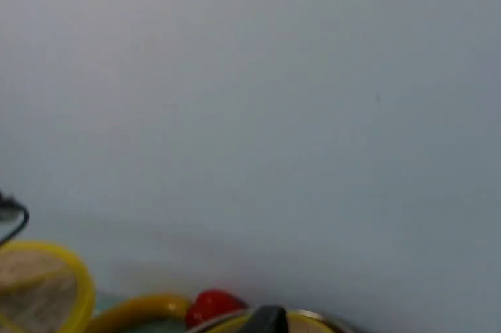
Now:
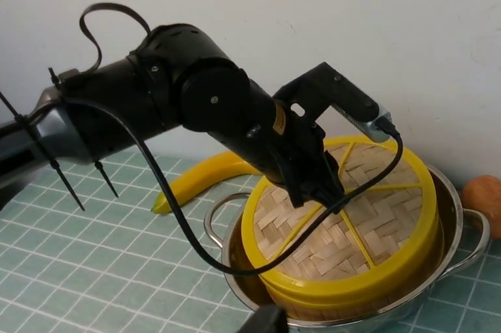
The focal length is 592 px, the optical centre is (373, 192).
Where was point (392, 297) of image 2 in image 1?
out of view
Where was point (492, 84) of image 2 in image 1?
[408, 261]
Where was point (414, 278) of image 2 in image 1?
out of view
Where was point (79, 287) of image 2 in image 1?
out of view
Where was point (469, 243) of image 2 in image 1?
out of view
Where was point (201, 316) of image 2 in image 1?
out of view
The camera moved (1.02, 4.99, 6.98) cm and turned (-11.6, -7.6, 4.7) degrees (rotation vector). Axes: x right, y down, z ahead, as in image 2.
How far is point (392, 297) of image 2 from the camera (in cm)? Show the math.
Match in image 1: out of view, so can't triangulate
Depth by eye ≈ 61.2 cm
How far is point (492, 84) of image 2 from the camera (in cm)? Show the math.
Match in image 1: (408, 261)
Lens distortion: small
Corrected for the turn = (408, 261) rotated by (11.6, 7.6, -4.7) degrees = (489, 134)
Parallax in y = 134 − 84 = 50 px
Pixels from centre = 134 − 192 = -58 px
Depth = (focal length × move down − pixels from centre × move ahead) ÷ parallax = (592 × 4.99 − (-58) × 6.98) ÷ 50 = (2954.08 − (-404.84)) ÷ 50 = 3358.92 ÷ 50 = 67.2 cm
